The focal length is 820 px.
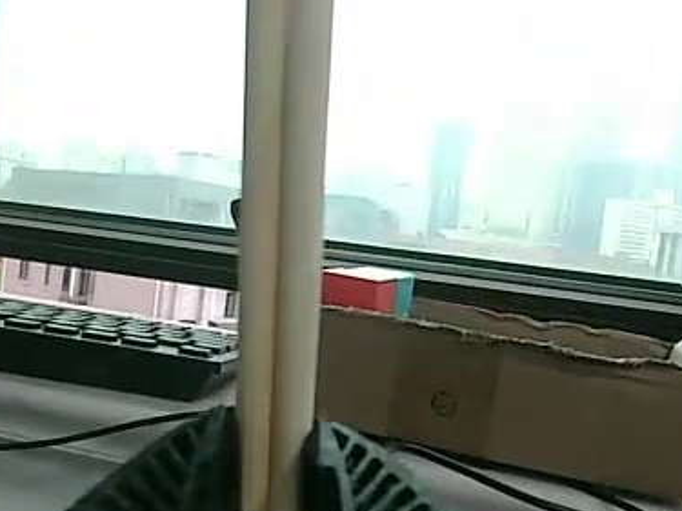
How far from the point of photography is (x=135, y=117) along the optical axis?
755mm

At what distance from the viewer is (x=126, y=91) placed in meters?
0.75

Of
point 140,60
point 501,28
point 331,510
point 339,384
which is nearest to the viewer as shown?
point 331,510

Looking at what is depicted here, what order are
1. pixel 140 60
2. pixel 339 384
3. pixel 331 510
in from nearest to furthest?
pixel 331 510 → pixel 339 384 → pixel 140 60

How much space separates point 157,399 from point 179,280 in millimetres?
406

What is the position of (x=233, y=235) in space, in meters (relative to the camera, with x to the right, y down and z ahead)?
(-0.100, -0.019, 0.760)

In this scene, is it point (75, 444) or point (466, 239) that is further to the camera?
point (466, 239)

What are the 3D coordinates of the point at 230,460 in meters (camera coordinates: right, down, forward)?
(-0.016, 0.030, 0.118)

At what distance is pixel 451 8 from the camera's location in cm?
64.9

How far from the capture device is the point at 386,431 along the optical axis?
0.32 m

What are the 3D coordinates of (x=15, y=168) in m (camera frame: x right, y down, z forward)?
(-0.320, -0.086, 0.803)

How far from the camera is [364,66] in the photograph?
0.68 metres

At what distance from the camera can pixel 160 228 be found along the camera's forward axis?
775mm

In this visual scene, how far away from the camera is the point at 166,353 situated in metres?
0.35

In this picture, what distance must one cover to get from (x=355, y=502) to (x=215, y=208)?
26.24 inches

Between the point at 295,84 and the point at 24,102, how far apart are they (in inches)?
29.27

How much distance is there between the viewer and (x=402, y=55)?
67.0 centimetres

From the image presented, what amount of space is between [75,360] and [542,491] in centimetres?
20.6

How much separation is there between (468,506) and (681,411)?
84 millimetres

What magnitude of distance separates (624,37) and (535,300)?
21.1 cm

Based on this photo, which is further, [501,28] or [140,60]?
[140,60]

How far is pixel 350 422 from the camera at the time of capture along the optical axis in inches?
12.93
